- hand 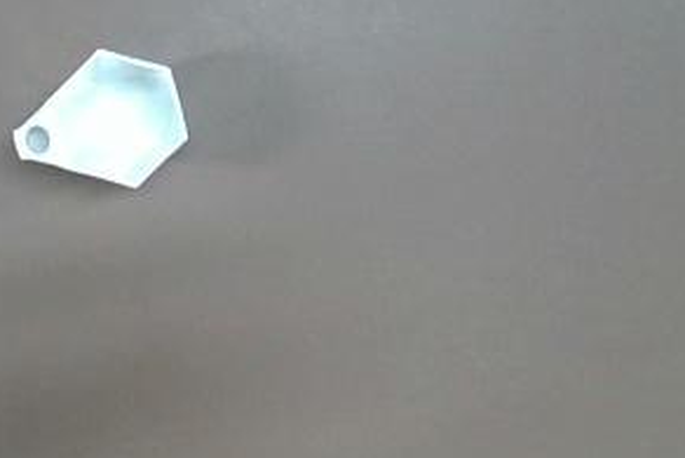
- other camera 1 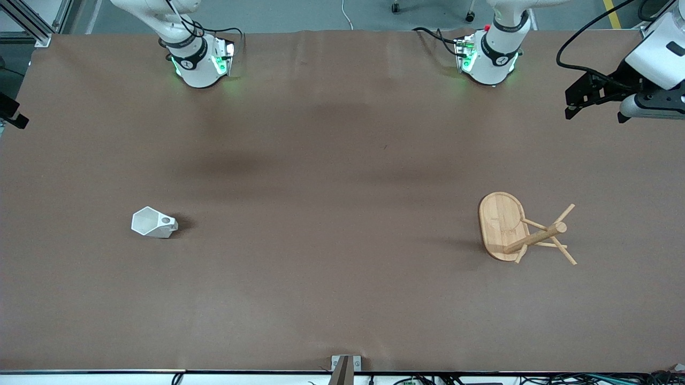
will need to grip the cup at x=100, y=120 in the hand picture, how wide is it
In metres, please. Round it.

0.09

